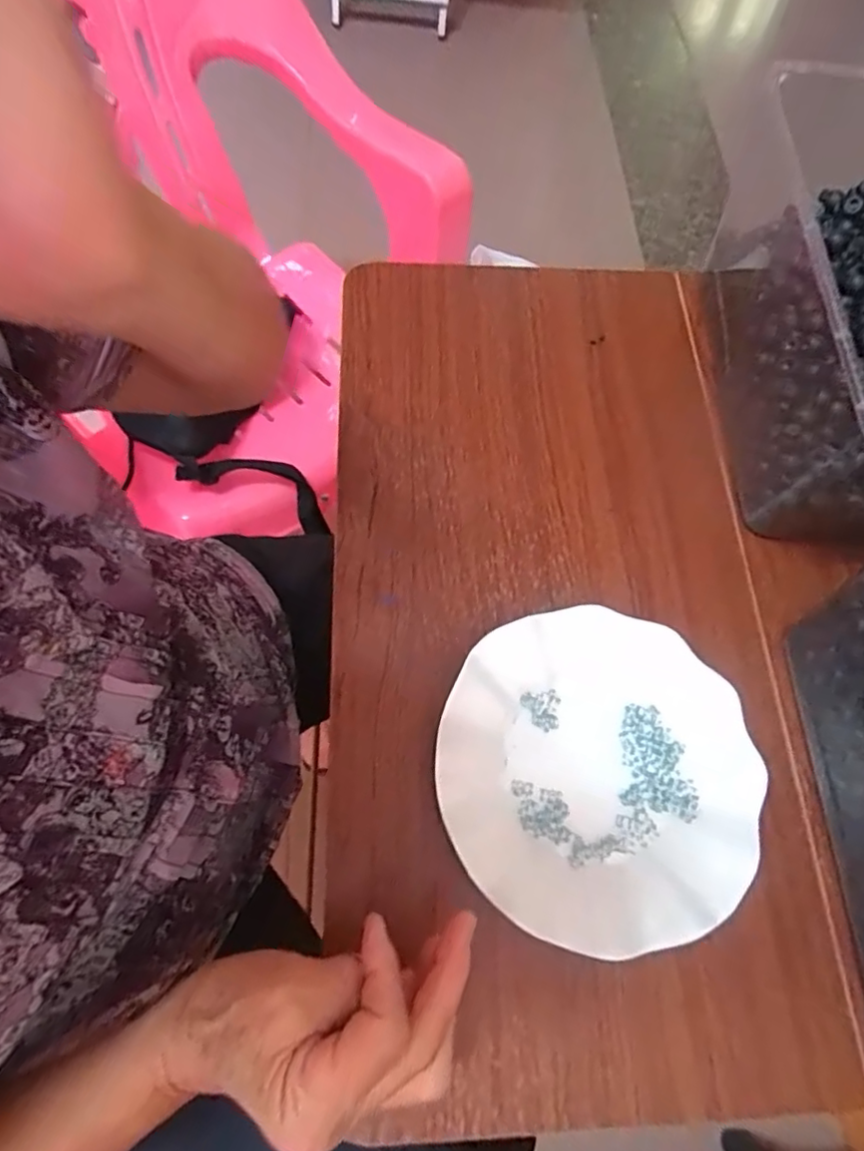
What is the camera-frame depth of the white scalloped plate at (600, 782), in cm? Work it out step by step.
Opposite edges: (604, 607), (606, 962)
Physical span across the view ~ 20.9 cm
Span in pixels = sqrt((606 - 604)**2 + (962 - 607)**2) = 355 px
Focal length ~ 590 px
Depth = focal length * physical span / span in pixels = 590 * 20.9 / 355 = 34.7 cm
